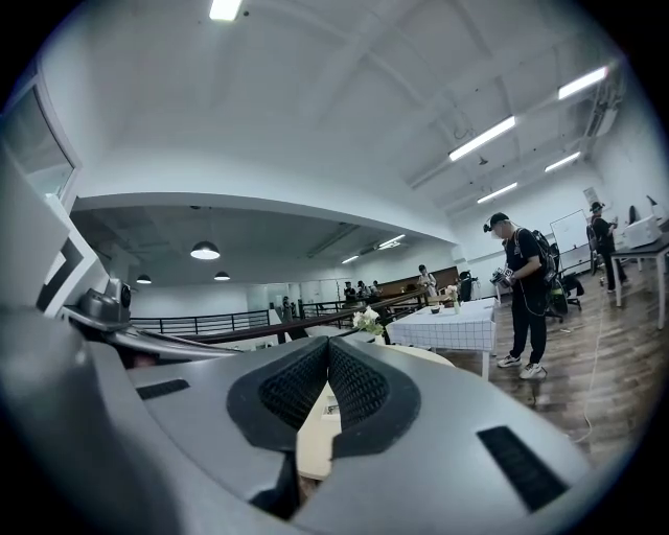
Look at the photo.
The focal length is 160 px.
the surface at [287, 138] z distance from camera: 1.72 m.
the surface at [255, 129] depth estimate: 1.49 m.
front-most of the surface at [364, 134], the surface at [229, 304]: The surface at [364, 134].
distance camera to the surface at [309, 235]: 5.43 m.
the surface at [333, 189] depth (from camera): 1.88 m.
